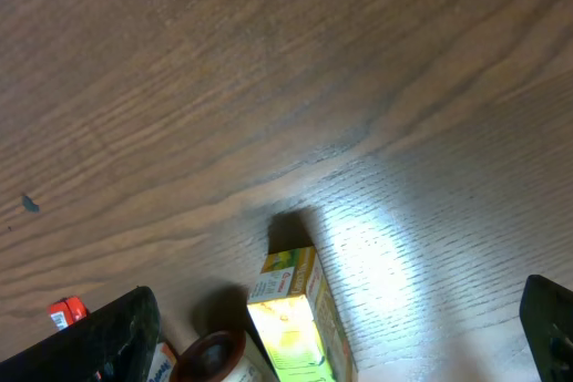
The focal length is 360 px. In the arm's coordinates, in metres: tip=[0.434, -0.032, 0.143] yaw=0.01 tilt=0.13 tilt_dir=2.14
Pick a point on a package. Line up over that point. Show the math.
Package: pixel (292, 303)
Spot straight below the gripper: (348, 162)
Gap right in the image ≈ -0.031 m
Gap up in the image ≈ -0.074 m
Image right, in the arm's axes = (cos(yaw), sin(yaw)) = (cos(0.01), sin(0.01)) = (1.000, 0.010)
Image up, in the arm's axes = (-sin(yaw), cos(yaw)) = (-0.010, 1.000)
Move = gap right × image right + gap up × image up = -0.031 × (1.000, 0.010) + (-0.074) × (-0.010, 1.000) = (-0.030, -0.074) m
Target = tip + move = (0.434, -0.032) + (-0.030, -0.074) = (0.404, -0.106) m
Length of the move = √((-0.030)² + (-0.074)²) = 0.080 m
Lined up already (within 0.02 m)? 0.080 ≥ 0.02, so no
